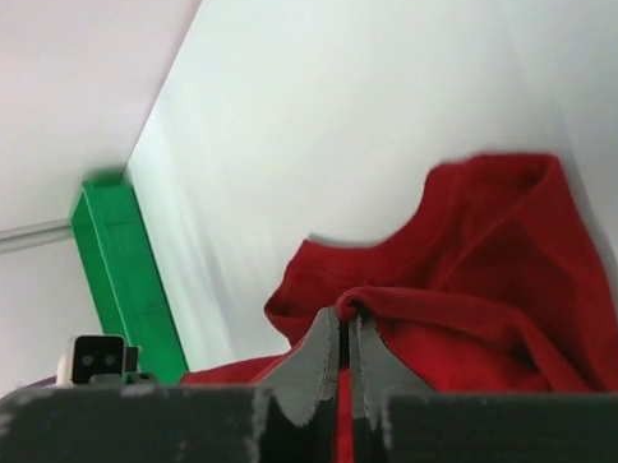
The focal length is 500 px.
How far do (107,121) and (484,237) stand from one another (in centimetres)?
46.1

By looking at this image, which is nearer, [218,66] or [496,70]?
[496,70]

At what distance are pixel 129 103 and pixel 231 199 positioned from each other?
7.57 inches

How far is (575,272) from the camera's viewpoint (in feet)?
0.543

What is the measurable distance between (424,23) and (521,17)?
0.045 meters

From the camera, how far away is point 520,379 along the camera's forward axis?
187mm

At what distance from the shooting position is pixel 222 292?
47.3cm

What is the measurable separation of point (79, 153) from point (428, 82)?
1.651ft

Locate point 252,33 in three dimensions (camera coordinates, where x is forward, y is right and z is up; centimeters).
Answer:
(31.5, -3.5, 12.2)

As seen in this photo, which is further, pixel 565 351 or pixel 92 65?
pixel 92 65

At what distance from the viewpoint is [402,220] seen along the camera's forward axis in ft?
0.780

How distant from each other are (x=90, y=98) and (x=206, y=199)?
15.4 centimetres

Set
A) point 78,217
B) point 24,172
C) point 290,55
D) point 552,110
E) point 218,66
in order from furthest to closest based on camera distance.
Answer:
point 78,217 > point 24,172 > point 218,66 > point 290,55 > point 552,110

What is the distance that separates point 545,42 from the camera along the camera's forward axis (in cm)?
15.9

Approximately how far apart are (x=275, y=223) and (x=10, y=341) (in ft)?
2.261

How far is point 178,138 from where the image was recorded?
0.472 meters

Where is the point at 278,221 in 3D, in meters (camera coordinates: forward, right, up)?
(0.345, -0.020, 0.007)

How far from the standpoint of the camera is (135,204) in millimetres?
655

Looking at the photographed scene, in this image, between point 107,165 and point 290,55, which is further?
point 107,165

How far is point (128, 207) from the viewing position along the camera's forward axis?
25.61 inches

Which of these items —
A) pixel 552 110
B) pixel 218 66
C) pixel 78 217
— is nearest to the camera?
pixel 552 110

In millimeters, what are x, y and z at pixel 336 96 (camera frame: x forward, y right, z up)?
(260, 15, 70)

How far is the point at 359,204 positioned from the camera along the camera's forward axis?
0.264m
